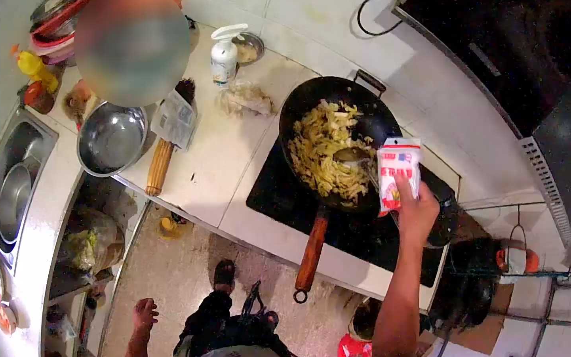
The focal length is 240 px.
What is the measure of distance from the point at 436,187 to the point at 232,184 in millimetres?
885

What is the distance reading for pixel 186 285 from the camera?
1284 mm

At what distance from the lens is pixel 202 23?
0.704 metres

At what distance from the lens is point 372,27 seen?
484 mm

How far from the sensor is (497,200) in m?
0.913

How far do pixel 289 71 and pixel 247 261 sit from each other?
1.050m

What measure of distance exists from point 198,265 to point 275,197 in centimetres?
99.4

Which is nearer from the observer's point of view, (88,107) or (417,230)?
(417,230)

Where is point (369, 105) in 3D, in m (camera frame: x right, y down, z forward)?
(0.239, -0.215, 0.657)

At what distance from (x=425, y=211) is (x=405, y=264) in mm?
94

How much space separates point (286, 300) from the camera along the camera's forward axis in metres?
1.370

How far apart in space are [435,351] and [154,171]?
7.273ft

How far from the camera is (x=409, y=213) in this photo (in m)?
0.361

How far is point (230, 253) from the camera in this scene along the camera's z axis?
133.0 cm

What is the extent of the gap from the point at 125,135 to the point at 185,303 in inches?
44.29

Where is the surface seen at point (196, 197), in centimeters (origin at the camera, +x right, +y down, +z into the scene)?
(-23.3, 4.8, 61.0)

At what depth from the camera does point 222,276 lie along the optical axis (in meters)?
1.320

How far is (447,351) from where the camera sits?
1.368m

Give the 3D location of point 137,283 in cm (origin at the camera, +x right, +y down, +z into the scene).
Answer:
(-90.8, 61.1, 118.0)
